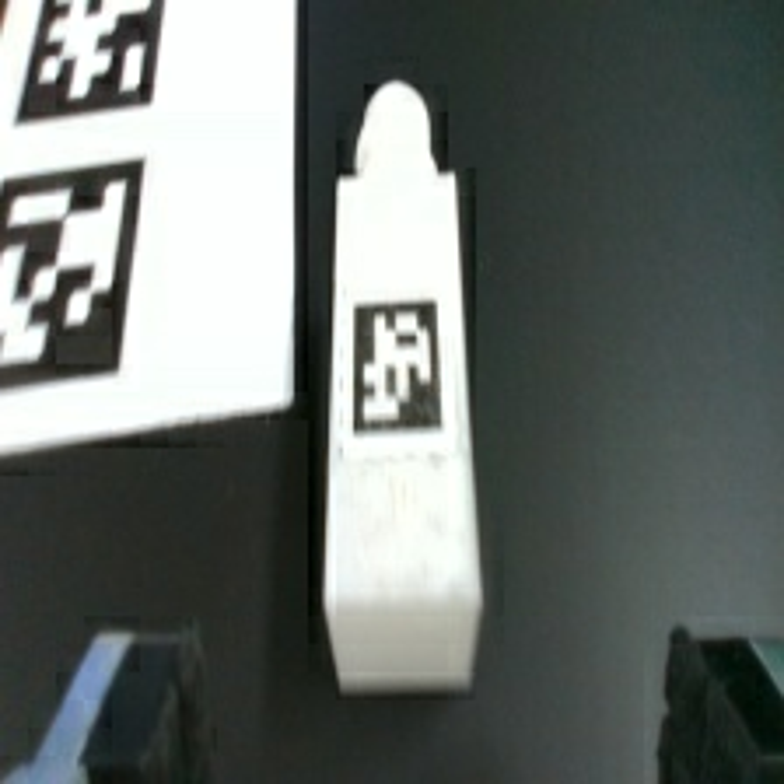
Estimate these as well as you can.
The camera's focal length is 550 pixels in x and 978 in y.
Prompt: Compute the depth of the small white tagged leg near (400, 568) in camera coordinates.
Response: 10.9 cm.

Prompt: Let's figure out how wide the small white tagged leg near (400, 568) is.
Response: 2.9 cm.

